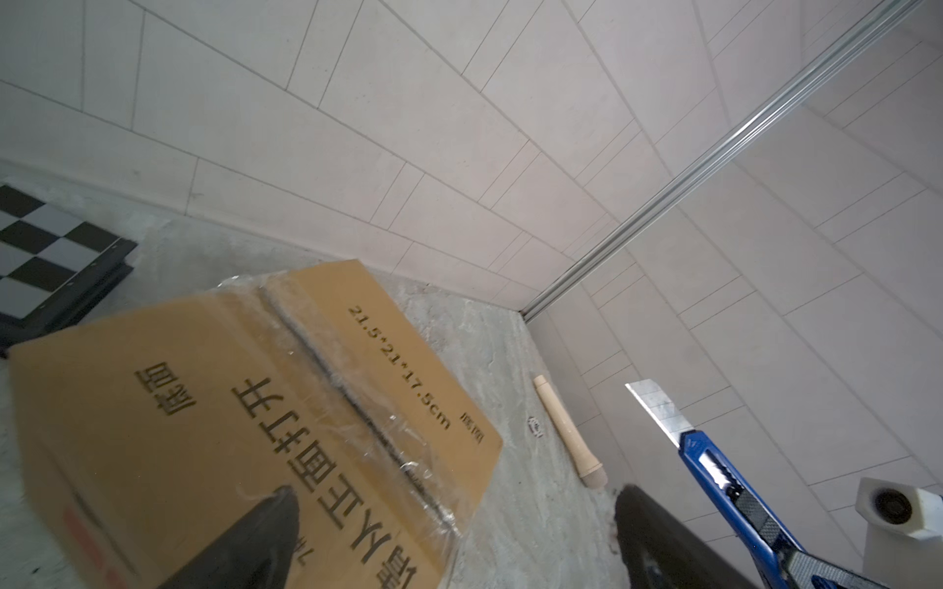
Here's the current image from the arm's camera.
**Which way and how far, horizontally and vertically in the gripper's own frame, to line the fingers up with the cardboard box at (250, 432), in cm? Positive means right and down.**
-10.6, 4.1

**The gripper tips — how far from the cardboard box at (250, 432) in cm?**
13.2

